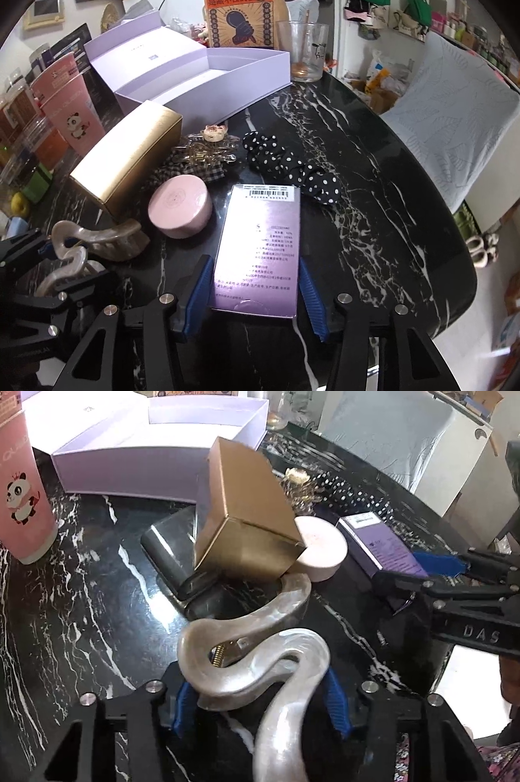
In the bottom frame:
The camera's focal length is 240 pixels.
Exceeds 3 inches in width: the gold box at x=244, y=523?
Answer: No
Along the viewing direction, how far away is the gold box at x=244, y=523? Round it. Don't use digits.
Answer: Four inches
